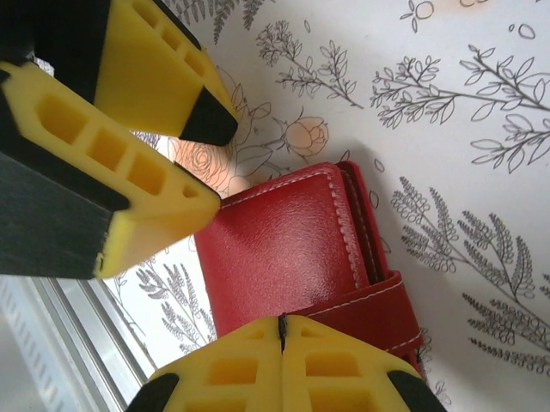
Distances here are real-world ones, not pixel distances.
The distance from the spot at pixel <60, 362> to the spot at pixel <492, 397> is 27.3 centimetres.
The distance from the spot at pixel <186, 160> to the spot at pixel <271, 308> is 9.1 centimetres.
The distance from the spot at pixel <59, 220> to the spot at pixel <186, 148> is 10.0 centimetres.
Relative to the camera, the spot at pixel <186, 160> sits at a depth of 17.1 centimetres.
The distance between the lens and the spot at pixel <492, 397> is 10.1 centimetres.
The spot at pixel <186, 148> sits 17.1 centimetres from the camera.
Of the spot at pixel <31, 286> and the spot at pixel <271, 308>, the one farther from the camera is the spot at pixel <31, 286>.
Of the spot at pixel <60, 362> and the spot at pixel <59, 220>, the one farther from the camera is the spot at pixel <60, 362>.
